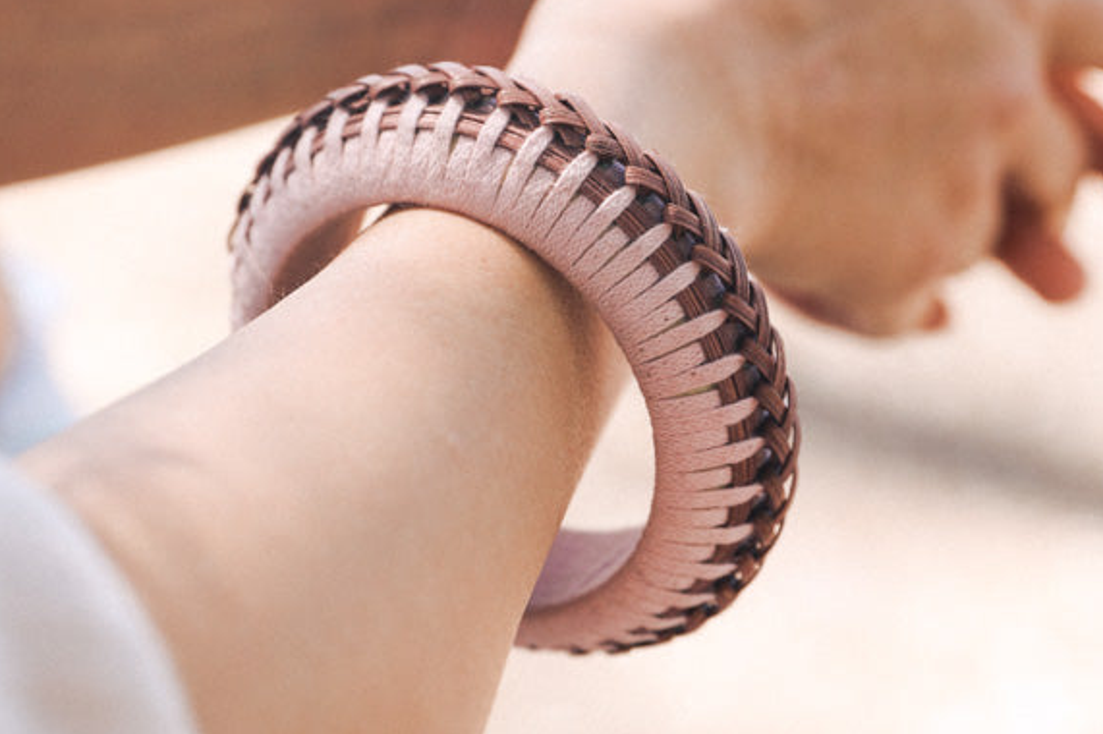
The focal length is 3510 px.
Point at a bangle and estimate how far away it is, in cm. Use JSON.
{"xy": [624, 281], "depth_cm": 46.2}
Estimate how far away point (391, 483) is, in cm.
41.8
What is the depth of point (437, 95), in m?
0.474
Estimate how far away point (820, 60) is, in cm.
62.9
